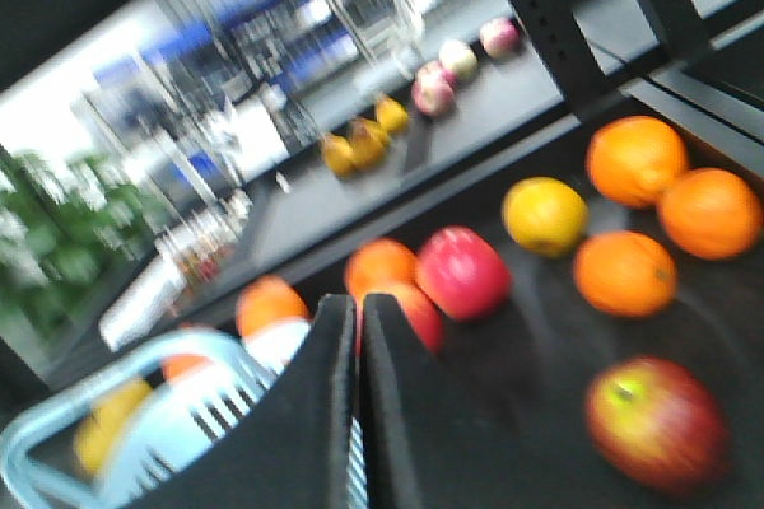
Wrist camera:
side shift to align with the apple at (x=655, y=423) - Right 169 millimeters
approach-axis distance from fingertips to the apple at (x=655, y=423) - 196 millimeters
